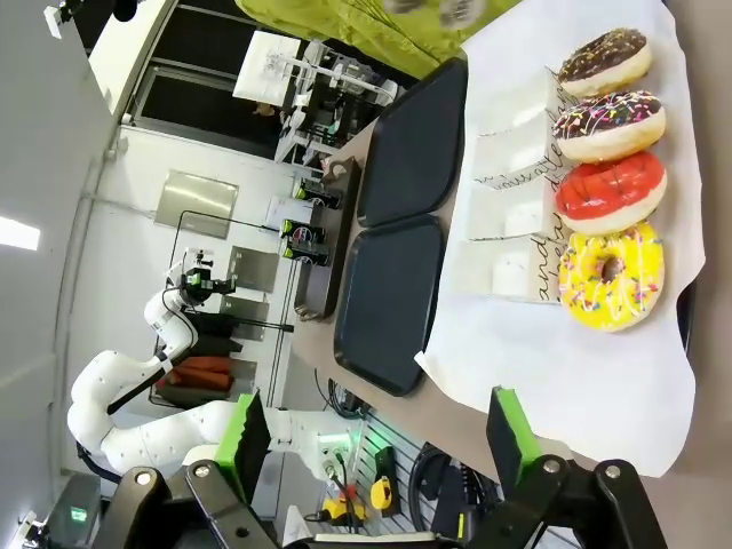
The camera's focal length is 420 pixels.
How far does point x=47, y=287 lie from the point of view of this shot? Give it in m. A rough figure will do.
2.72 metres
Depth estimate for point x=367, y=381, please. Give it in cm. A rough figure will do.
67 centimetres
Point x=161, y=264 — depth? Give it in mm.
3755 millimetres
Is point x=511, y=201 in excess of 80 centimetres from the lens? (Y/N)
N
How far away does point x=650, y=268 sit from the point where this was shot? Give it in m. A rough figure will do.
0.23 metres
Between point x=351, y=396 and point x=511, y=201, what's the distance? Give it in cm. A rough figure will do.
71 centimetres
